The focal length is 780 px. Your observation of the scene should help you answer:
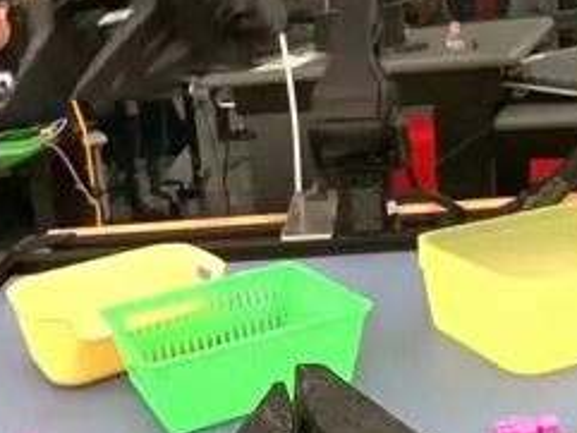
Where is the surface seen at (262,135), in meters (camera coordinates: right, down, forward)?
(-0.046, -0.126, 1.233)

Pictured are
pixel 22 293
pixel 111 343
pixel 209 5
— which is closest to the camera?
pixel 209 5

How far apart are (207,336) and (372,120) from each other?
27.0cm

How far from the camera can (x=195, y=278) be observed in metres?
0.627

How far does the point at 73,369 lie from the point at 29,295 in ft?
0.302

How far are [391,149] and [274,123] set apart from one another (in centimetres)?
50.5

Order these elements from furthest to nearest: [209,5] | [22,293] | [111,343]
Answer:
[22,293]
[111,343]
[209,5]

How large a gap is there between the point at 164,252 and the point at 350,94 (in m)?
0.226

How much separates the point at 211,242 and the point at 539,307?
0.389 meters

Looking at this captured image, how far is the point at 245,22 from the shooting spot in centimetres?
38.3

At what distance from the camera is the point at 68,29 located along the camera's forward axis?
0.441 meters

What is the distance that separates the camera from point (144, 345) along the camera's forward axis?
0.532 m

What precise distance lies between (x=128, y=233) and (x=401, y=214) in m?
0.301

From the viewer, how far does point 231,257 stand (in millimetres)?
765

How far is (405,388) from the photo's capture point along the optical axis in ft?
1.629

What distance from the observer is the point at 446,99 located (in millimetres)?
1085

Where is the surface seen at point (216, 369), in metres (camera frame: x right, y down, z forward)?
(-0.043, 0.090, 0.448)

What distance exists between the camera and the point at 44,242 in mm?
842

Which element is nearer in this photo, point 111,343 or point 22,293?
point 111,343

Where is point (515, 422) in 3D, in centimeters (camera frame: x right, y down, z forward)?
(12.3, 11.3, 43.4)

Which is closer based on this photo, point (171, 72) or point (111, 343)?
point (171, 72)

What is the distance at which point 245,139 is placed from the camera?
4.098 ft
